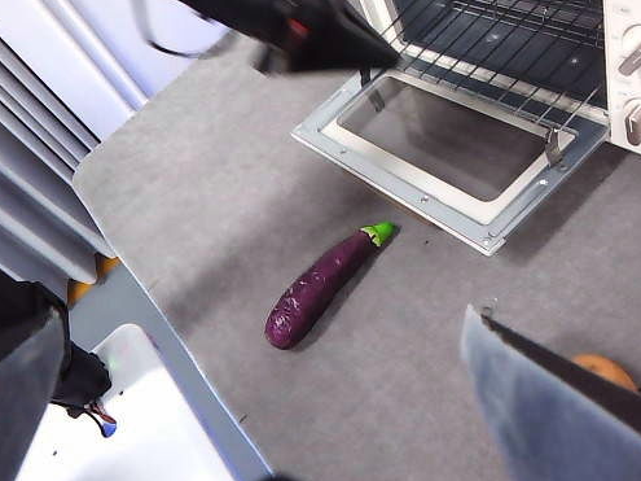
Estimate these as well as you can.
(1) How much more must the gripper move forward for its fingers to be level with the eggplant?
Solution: 38.3 cm.
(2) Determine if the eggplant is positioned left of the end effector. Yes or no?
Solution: No.
